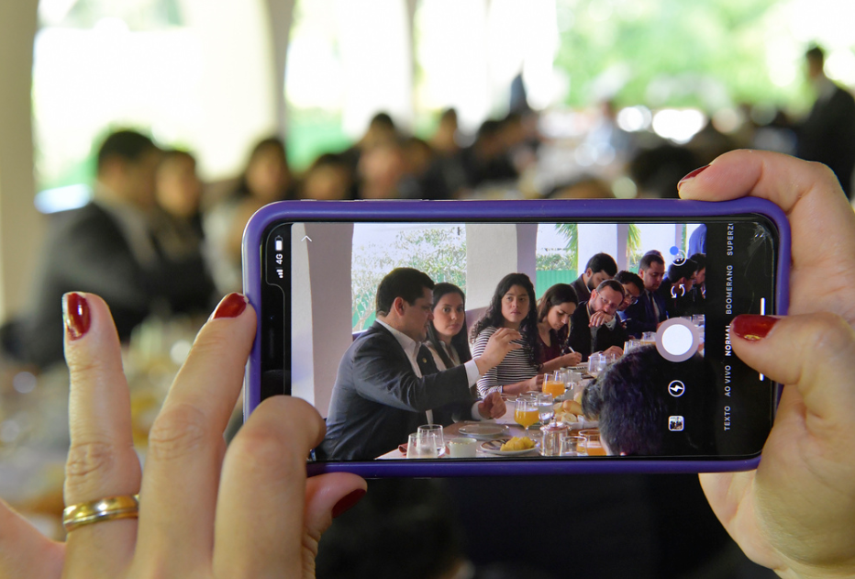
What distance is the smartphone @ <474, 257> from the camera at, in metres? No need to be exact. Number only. 0.26
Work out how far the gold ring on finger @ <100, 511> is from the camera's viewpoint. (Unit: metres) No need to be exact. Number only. 0.23
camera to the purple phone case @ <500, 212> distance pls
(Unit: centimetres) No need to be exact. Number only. 26
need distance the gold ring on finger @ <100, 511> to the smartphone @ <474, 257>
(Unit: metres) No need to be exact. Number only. 0.12
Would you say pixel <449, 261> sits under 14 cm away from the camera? No
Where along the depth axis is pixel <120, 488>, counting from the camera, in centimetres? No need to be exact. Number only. 23
